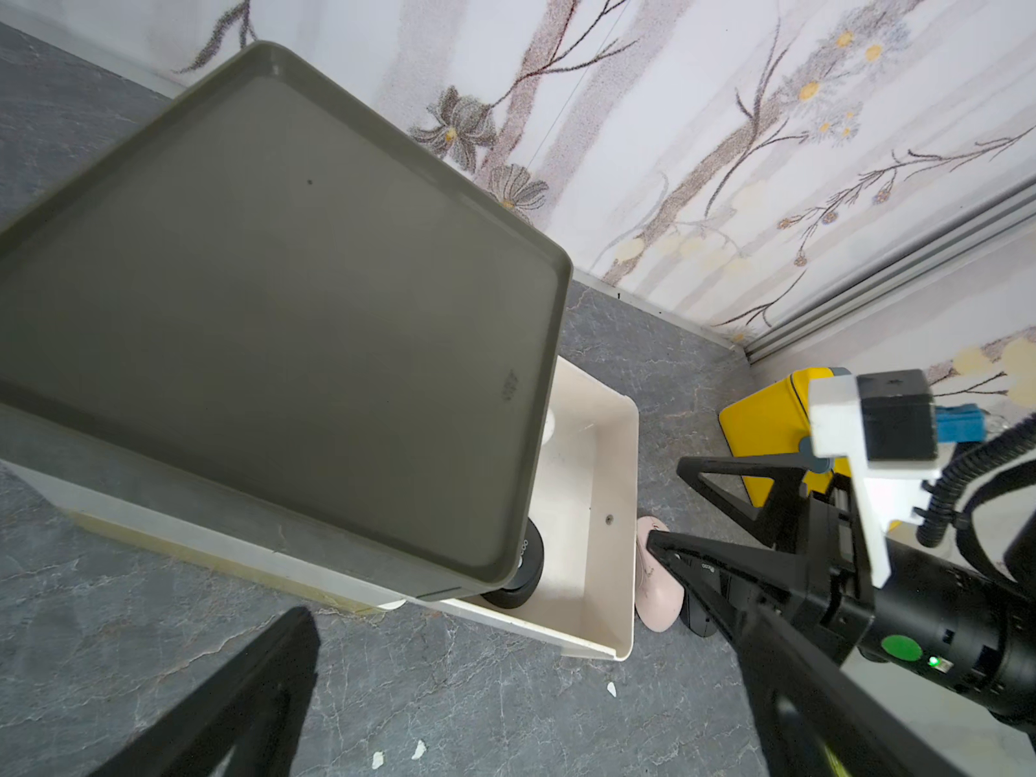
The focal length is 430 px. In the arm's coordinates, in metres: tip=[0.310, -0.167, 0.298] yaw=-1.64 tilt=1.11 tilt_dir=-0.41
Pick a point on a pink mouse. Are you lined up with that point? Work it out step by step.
Pink mouse: at (658, 592)
Spot straight below the gripper: (399, 639)
Offset right in the picture ≈ 0.328 m
Offset up in the picture ≈ 0.049 m
Picture right, in the arm's axes = (cos(yaw), sin(yaw)) = (cos(-1.64), sin(-1.64)) = (-0.069, -0.998)
Picture up, in the arm's axes = (-sin(yaw), cos(yaw)) = (0.998, -0.069)
Move = offset right × picture right + offset up × picture up = 0.328 × (-0.069, -0.998) + 0.049 × (0.998, -0.069) = (0.026, -0.331) m
New position = tip + move = (0.310, -0.167) + (0.026, -0.331) = (0.336, -0.498) m
Length of the move = √(0.026² + (-0.331)²) = 0.332 m
Lined up (within 0.02 m)? 0.332 ≥ 0.02, so no
